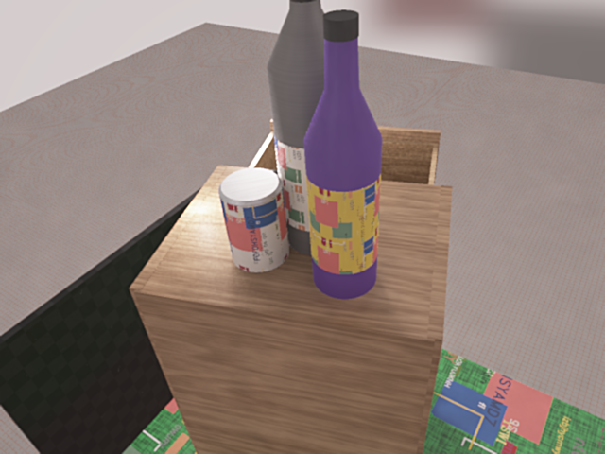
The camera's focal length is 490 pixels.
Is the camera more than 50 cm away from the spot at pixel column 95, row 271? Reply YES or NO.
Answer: YES
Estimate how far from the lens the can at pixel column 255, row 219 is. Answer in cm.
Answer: Roughly 55.3 cm
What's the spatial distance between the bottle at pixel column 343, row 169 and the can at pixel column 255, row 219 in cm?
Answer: Roughly 14.0 cm
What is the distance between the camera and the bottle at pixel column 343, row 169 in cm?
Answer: Roughly 45.6 cm
